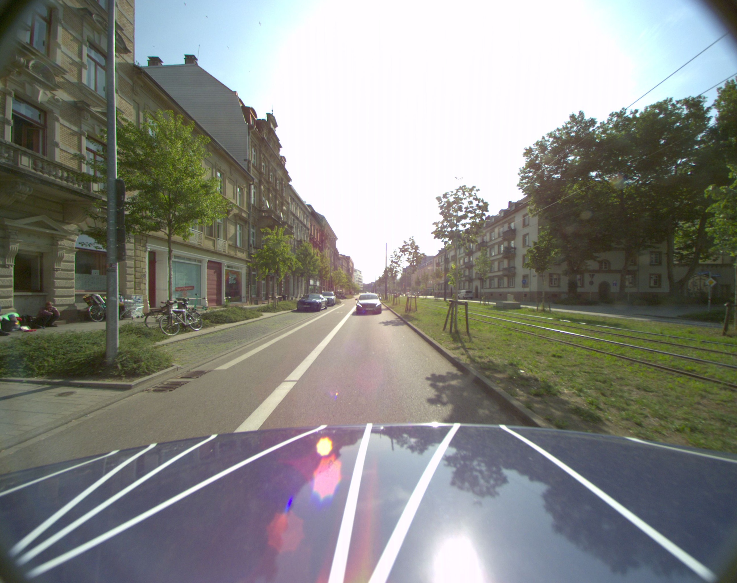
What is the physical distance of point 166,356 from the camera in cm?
678

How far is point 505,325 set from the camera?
11838 mm

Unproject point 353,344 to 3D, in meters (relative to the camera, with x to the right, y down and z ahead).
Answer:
(-0.52, 1.63, 8.39)

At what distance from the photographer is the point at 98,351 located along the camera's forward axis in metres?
5.68

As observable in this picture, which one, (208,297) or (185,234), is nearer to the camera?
(185,234)

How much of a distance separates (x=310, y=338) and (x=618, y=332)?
12033 mm

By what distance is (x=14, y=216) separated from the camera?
8.46 metres

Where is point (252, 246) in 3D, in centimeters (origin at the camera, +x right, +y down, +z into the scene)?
(-1130, -458, 2498)

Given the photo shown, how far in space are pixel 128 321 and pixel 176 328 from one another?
214 inches

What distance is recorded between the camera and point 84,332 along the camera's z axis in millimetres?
9052

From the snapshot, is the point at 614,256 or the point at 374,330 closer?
the point at 374,330

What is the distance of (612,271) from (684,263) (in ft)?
22.0

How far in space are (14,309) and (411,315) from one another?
1619 centimetres

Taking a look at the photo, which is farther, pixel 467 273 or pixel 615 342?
pixel 467 273

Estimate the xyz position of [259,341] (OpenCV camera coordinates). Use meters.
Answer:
(-3.85, 1.64, 8.99)

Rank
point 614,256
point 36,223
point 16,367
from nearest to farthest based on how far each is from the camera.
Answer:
point 16,367 < point 36,223 < point 614,256

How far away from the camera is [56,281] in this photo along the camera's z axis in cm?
962

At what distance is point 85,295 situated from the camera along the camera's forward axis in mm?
10871

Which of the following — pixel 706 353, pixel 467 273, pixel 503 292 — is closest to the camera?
pixel 706 353

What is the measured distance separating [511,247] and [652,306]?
71.8 ft

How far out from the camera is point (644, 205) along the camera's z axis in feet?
87.5

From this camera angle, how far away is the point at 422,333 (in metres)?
9.36

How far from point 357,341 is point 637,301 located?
3759 cm
